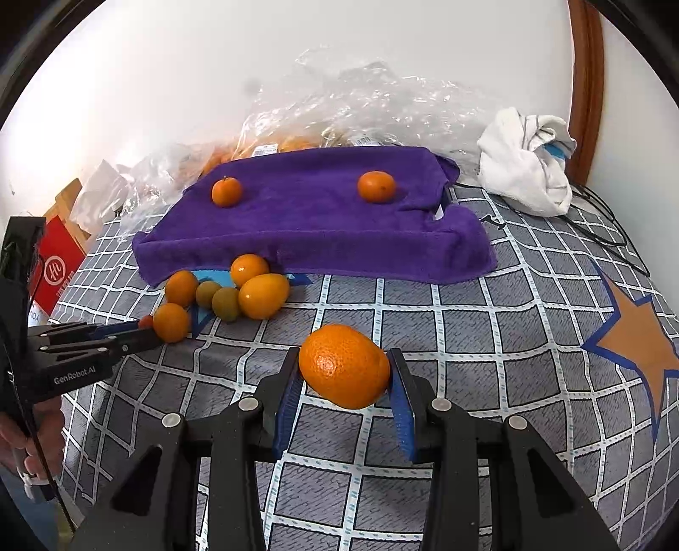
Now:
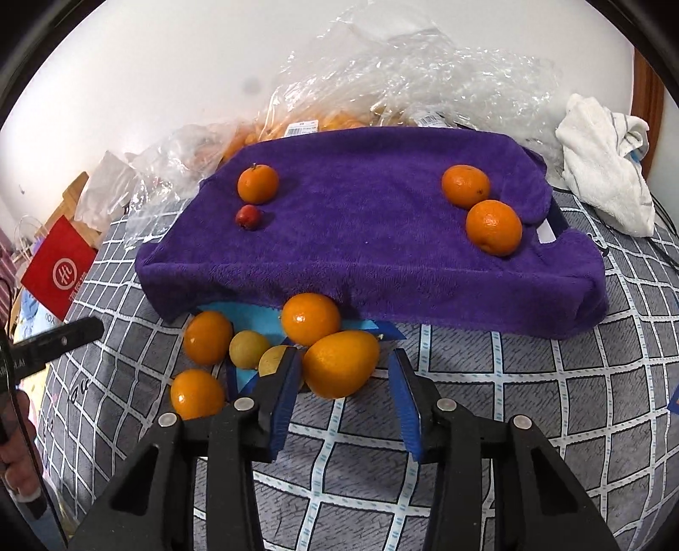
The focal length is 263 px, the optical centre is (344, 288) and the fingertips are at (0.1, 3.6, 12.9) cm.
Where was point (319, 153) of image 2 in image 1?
[274, 169]
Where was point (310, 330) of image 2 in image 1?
[246, 277]
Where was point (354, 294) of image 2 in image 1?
[278, 252]
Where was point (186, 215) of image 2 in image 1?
[172, 212]
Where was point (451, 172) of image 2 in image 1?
[365, 176]
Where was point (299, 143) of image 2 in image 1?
[261, 162]
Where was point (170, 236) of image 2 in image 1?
[159, 226]
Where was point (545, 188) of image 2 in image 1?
[440, 182]
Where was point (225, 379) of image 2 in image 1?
[191, 313]
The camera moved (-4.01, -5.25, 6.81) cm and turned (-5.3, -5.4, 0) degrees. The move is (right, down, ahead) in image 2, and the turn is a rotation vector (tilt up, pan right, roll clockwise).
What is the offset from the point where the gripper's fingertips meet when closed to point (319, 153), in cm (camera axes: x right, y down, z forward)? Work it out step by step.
Match in image 1: (274, 169)
Lens distortion: too large to triangulate
Depth ≈ 27.3 cm
Right of the camera ≈ -2.9 cm
Down from the camera ≈ -15.7 cm
Offset = (right, down, depth) − fingertips = (-2.9, -15.7, 27.3) − (0.1, 3.6, 12.9) = (-3.0, -19.3, 14.4) cm
Is that point where the fingertips would close? no
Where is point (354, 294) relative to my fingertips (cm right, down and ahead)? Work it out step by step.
Match in image 1: (278, 252)
Lens distortion: small
With the camera's turn undone = (278, 252) rotated by (5.3, 5.4, 0) degrees = (303, 228)
Shift in y = 228 − 294 = -66 px
Pixels from centre = 228 − 288 = -60 px
Depth = (focal length × move down − pixels from centre × move ahead) ÷ shift = (263 × (-5.25) − (-60) × 6.81) ÷ (-66) = (-1380.75 − (-408.6)) ÷ (-66) = -972.15 ÷ (-66) = 14.7 cm
Right of the camera = (x − centre x) × depth ÷ focal length = (354 − 344) × 14.7 ÷ 263 = 0.6 cm
Down from the camera = (y − centre y) × depth ÷ focal length = (294 − 288) × 14.7 ÷ 263 = 0.3 cm
Offset = (right, down, depth) − fingertips = (0.6, 0.3, 14.7) − (0.1, 3.6, 12.9) = (0.5, -3.3, 1.8) cm
Is that point where the fingertips would close? no
